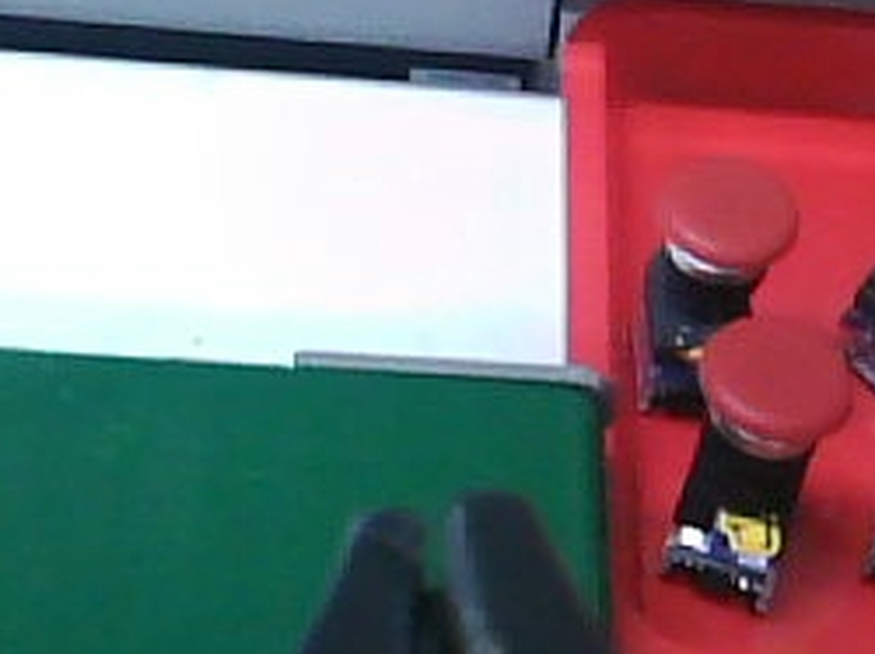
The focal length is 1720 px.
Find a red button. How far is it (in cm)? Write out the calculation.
Location: (775, 375)
Edges: (701, 388), (848, 388)
Apparent size = 848 - 701 = 147 px
Physical size ≈ 3.6 cm
Distance from the camera = focal length * physical size / apparent size = 1720 * 3.6 / 147 = 42.1 cm
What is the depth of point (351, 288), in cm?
53.5
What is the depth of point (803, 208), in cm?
56.3
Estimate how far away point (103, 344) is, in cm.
51.4
